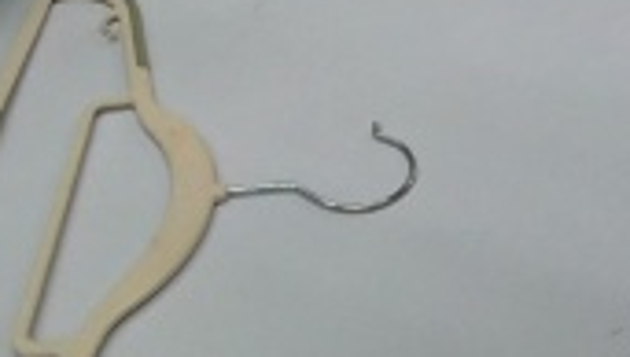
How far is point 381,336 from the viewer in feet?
0.88

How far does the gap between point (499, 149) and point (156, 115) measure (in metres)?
0.15

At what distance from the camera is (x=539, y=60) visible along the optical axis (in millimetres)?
371

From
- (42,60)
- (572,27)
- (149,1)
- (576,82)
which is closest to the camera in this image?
(576,82)

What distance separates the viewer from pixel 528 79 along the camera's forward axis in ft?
1.19

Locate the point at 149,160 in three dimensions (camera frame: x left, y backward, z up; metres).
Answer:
(0.075, -0.353, 0.008)

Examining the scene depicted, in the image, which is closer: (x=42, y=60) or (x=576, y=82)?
(x=576, y=82)

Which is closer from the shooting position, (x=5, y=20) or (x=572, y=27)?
(x=572, y=27)

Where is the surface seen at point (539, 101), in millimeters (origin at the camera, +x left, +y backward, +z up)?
(-94, -349, 33)

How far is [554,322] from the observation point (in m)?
0.26

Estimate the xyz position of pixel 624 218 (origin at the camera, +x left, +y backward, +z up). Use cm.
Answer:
(-10.8, -29.3, -1.4)

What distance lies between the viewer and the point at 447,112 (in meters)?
0.35

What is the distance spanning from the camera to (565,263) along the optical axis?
0.923 feet

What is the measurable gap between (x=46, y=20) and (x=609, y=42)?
311 millimetres

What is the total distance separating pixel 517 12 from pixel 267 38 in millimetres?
126

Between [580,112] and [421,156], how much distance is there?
68mm

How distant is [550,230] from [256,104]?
147 mm

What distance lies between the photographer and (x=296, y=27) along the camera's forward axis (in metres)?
0.42

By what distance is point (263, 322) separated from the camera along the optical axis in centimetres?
27.7

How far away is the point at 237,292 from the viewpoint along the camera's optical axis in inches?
11.39

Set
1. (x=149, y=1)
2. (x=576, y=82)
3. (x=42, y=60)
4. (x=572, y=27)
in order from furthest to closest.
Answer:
(x=149, y=1) > (x=42, y=60) > (x=572, y=27) > (x=576, y=82)

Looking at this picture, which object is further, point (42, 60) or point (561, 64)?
point (42, 60)

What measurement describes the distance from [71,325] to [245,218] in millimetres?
78
